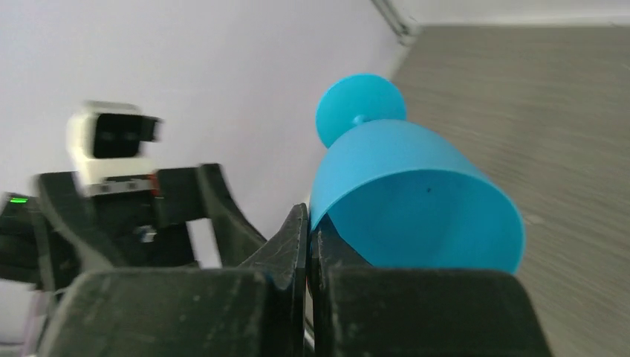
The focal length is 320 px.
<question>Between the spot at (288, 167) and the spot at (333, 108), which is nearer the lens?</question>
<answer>spot at (333, 108)</answer>
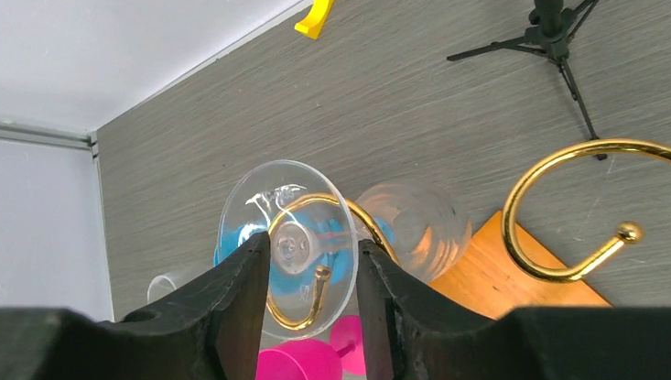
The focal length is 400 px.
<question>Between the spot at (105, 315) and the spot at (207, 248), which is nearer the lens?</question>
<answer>spot at (207, 248)</answer>
